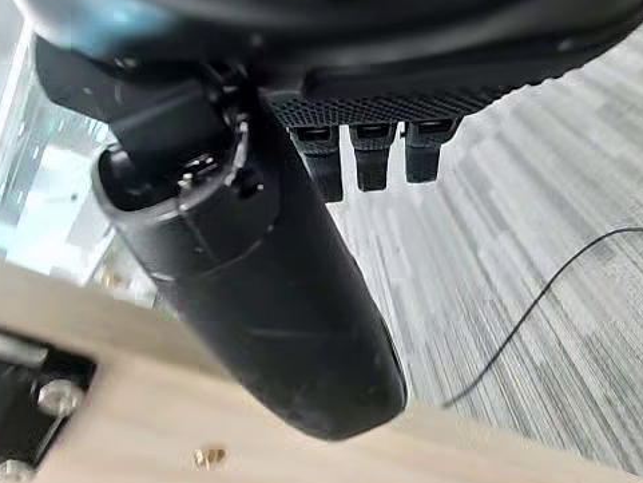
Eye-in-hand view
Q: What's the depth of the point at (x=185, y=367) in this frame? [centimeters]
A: Depth: 10 centimeters.
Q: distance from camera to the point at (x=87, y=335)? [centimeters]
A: I'd say 10 centimeters.
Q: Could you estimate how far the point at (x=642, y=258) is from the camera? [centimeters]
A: It's 68 centimeters away.
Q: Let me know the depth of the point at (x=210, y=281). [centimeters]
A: The depth is 6 centimeters.
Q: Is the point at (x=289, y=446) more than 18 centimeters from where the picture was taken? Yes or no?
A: No
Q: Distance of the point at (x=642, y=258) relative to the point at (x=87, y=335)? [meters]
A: Estimated: 0.85 meters.
